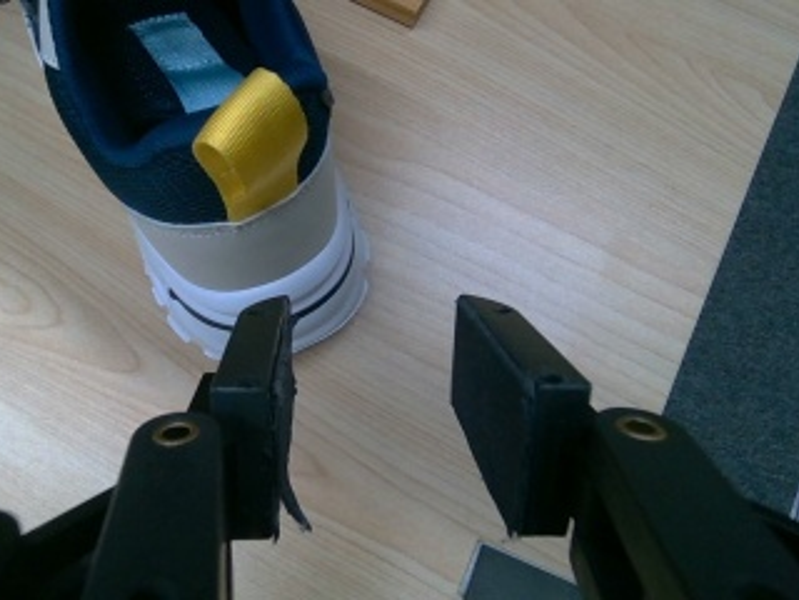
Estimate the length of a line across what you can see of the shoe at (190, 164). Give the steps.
Actual size: about 5.9 cm
Opposite edges: (114, 191), (328, 116)
Apparent size = sqrt((328 - 114)^2 + (191 - 116)^2) = 227 px
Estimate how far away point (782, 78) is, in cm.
24.2
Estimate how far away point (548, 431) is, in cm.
7.4
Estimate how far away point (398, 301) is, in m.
0.214
